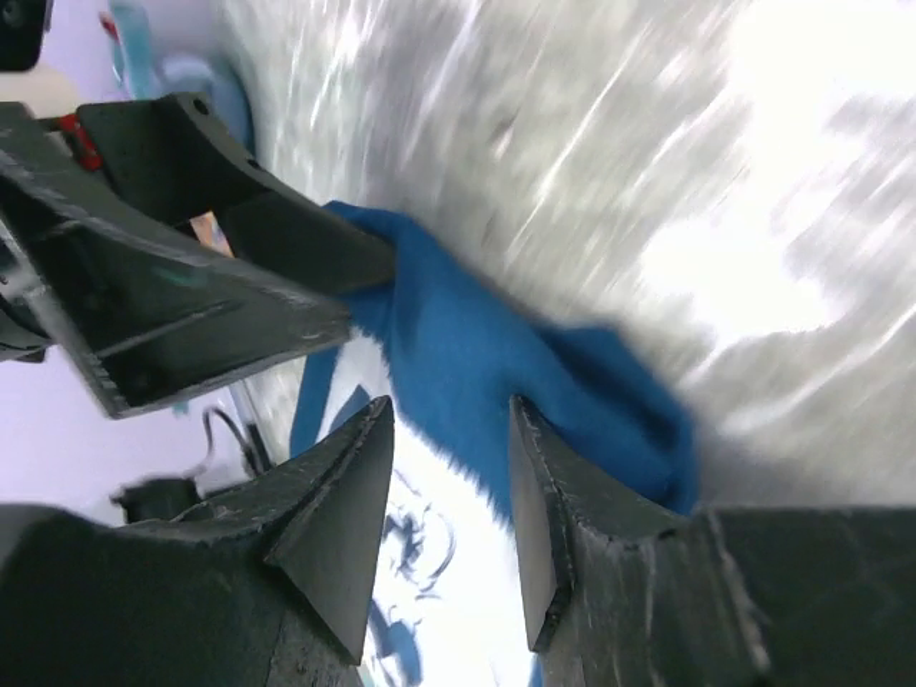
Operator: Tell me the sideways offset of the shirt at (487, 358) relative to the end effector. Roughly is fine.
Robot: It comes to 0.01 m right.
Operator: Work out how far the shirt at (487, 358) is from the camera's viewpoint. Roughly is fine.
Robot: Maybe 0.17 m.
